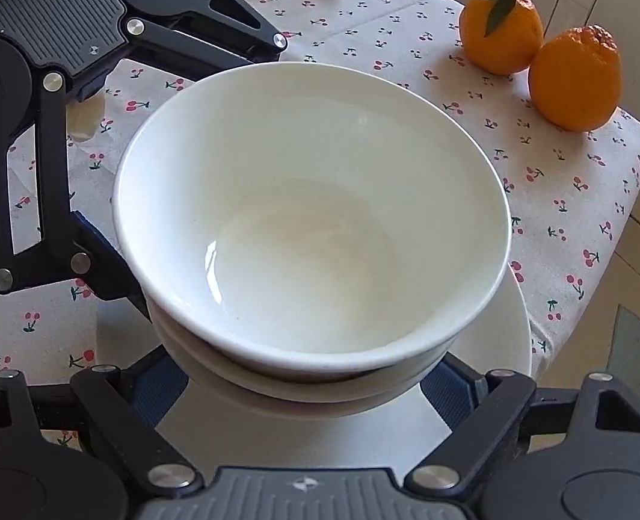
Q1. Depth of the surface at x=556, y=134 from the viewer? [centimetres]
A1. The camera is 32.4 centimetres from the surface at x=556, y=134.

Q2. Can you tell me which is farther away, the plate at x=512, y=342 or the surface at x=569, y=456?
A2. The plate at x=512, y=342, it's more distant.

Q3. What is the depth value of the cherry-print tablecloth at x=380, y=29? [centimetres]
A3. Its depth is about 37.7 centimetres.

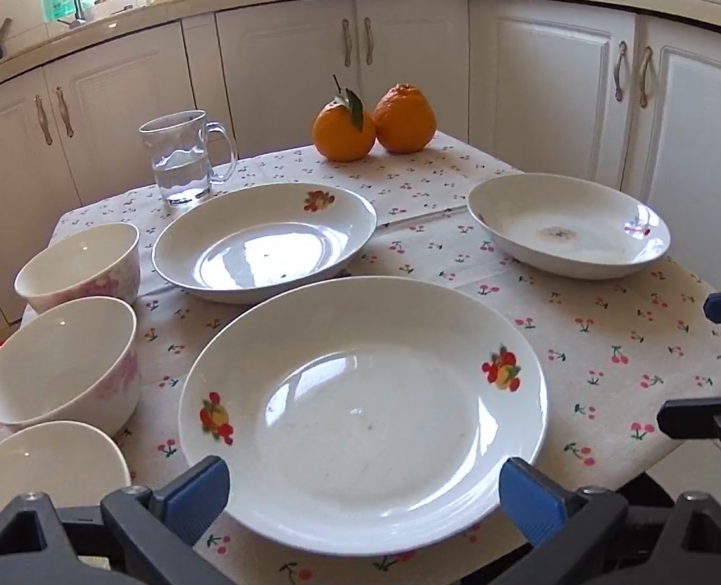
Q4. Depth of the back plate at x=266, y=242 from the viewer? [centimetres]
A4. The camera is 41.2 centimetres from the back plate at x=266, y=242.

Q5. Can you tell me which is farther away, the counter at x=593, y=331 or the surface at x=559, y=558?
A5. The counter at x=593, y=331, it's more distant.

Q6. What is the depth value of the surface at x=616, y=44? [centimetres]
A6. Its depth is about 84.2 centimetres.

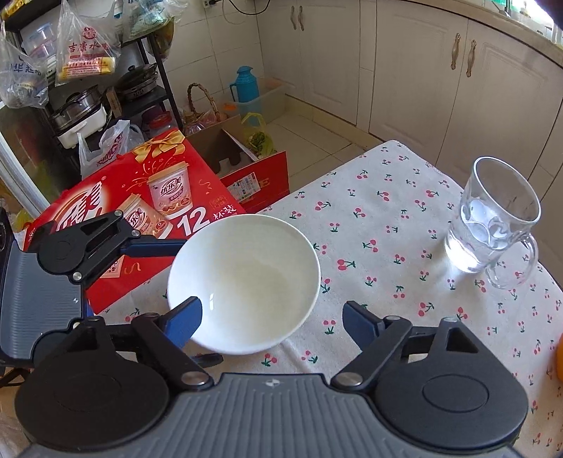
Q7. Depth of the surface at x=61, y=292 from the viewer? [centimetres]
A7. The camera is 13.5 centimetres from the surface at x=61, y=292.

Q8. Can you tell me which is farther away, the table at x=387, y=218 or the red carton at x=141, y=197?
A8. The red carton, it's more distant.

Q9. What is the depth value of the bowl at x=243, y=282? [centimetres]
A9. Its depth is about 18.2 centimetres.

